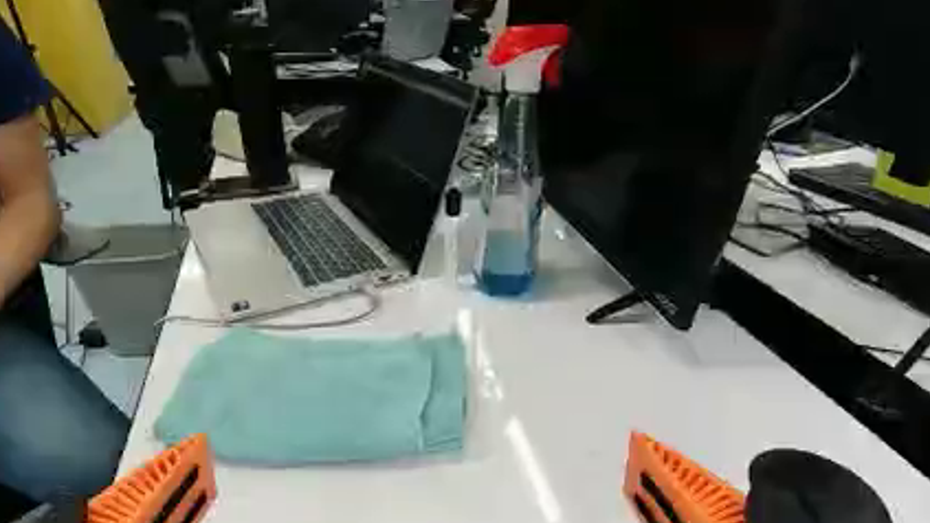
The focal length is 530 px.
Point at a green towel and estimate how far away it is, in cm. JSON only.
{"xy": [322, 398], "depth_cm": 42.8}
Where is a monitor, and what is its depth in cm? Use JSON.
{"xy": [656, 102], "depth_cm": 46.8}
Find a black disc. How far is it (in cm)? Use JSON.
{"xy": [818, 497], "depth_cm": 37.0}
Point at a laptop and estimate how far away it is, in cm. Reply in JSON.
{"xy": [328, 212], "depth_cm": 75.6}
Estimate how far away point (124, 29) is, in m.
1.26
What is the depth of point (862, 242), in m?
0.64
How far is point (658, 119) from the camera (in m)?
0.47
